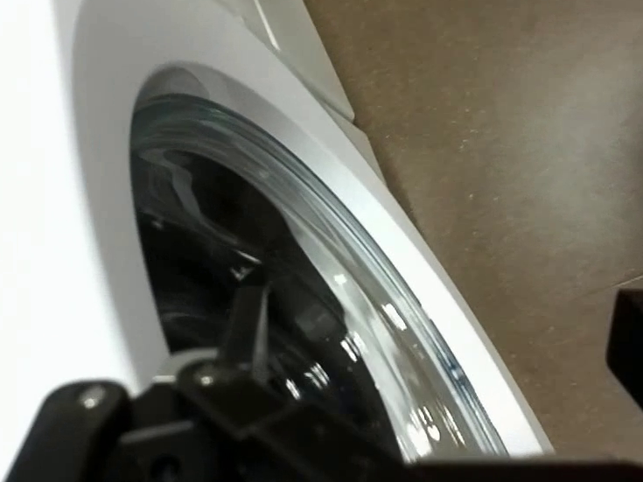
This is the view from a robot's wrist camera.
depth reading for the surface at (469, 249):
896 mm.
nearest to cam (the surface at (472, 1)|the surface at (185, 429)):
The surface at (185, 429).
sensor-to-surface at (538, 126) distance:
875 mm.
